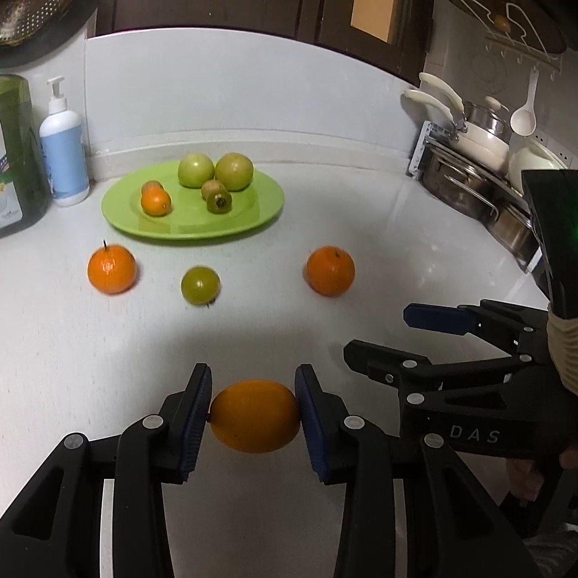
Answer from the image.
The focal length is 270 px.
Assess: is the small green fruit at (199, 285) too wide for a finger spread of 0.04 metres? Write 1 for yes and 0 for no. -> 0
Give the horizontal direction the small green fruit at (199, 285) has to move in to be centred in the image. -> right
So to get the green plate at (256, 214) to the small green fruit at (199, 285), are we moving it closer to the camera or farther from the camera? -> closer
